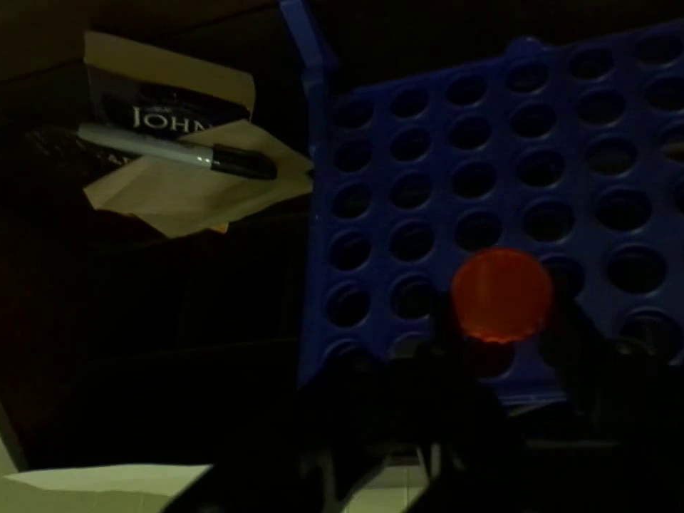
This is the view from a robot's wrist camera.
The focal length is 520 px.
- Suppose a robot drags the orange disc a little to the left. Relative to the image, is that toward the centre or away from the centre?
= toward the centre
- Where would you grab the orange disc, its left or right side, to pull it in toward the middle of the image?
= left
